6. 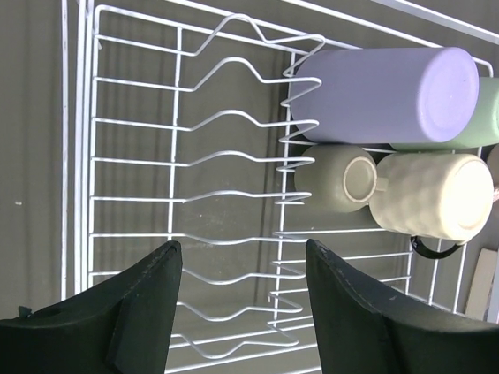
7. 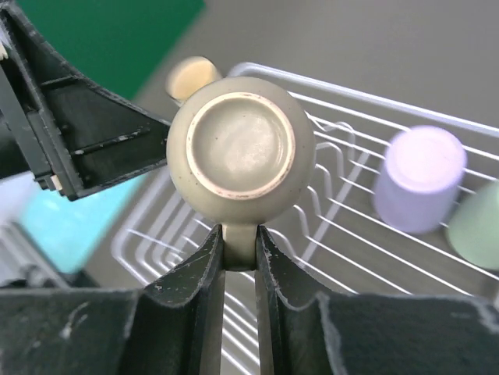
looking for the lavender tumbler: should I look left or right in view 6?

right

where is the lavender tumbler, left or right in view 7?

right

